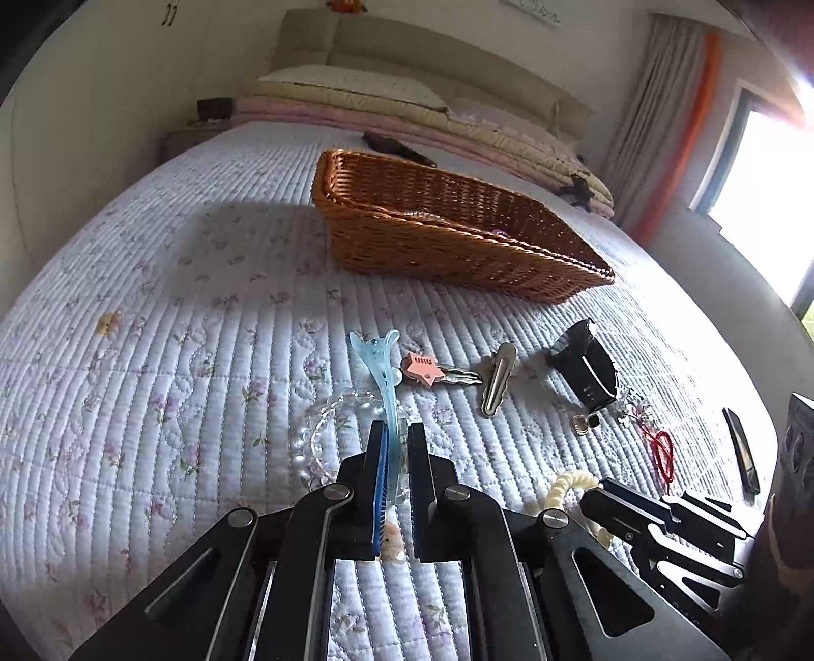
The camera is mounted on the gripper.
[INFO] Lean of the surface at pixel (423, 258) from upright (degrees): 27
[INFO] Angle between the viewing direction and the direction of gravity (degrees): 50
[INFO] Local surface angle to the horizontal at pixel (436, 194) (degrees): 69
